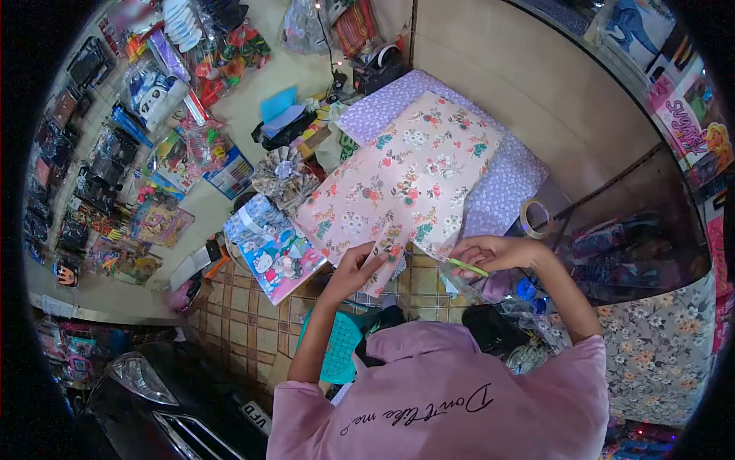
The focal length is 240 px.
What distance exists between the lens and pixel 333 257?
0.450m

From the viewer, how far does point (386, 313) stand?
133.4cm

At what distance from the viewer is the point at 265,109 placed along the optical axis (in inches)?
42.95

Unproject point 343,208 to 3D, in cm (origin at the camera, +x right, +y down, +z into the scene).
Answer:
(-7.7, -3.7, 44.9)

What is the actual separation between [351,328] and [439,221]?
65.1 cm

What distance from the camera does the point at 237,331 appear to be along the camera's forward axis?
133.8cm

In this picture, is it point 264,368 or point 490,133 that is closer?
point 490,133

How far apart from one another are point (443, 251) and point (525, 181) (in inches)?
12.16

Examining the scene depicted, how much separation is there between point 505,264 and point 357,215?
0.280m

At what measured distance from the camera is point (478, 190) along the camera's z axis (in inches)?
19.85

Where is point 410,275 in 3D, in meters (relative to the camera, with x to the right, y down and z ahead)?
(0.171, 0.296, 1.448)

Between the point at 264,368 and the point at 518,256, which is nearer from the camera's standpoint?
the point at 518,256

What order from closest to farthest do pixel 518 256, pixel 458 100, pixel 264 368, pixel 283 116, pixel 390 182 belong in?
pixel 518 256, pixel 390 182, pixel 458 100, pixel 283 116, pixel 264 368

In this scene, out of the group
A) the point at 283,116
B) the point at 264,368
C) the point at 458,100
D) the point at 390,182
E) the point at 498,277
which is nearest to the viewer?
the point at 390,182

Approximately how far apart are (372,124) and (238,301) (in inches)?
60.64

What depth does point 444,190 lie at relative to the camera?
41.2 cm

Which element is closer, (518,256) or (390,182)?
(518,256)

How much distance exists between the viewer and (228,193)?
132.8 cm

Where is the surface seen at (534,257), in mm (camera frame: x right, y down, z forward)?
(232, 45, 306)

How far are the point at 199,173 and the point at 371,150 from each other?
3.351 ft

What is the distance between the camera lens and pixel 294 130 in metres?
1.084

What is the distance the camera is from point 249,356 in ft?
4.270

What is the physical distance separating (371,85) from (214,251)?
5.219ft
